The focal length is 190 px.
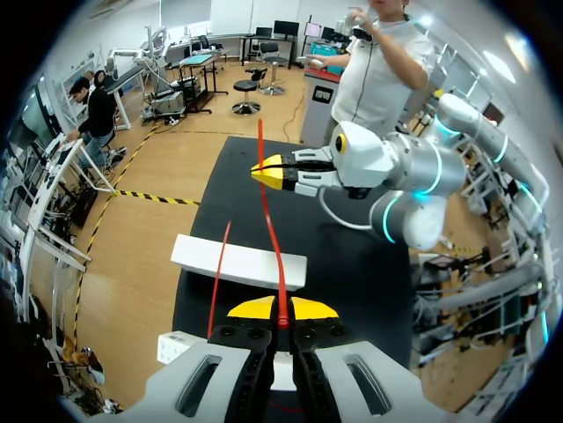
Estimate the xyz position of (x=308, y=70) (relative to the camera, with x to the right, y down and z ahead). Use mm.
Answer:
(193, -1262, 1217)

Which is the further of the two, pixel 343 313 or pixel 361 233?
pixel 361 233

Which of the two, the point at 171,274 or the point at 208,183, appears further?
the point at 171,274

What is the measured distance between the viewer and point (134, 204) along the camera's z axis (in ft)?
4.147

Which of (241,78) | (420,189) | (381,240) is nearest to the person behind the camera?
(420,189)

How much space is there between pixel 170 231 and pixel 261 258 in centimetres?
120.1

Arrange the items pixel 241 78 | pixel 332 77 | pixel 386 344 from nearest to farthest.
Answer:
pixel 386 344 < pixel 332 77 < pixel 241 78

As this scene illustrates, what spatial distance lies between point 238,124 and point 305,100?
864 mm

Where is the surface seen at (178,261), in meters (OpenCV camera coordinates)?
(-0.218, 0.088, 0.325)

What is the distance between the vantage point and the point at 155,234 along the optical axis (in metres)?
1.185

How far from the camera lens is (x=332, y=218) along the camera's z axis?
55.2 cm

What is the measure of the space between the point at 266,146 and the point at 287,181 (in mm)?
464

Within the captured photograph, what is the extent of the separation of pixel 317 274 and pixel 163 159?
1.856 metres

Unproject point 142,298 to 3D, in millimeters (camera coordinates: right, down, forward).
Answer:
(-1023, 576, 950)

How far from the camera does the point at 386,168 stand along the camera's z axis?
218 mm

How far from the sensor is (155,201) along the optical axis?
131.6cm

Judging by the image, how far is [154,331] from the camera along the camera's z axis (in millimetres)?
860

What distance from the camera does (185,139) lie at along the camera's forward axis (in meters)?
1.695

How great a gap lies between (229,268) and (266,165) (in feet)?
0.673

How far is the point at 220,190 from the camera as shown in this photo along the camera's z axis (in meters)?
0.544

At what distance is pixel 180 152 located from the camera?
63.12 inches

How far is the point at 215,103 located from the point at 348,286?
266.7 centimetres

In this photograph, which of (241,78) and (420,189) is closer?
(420,189)
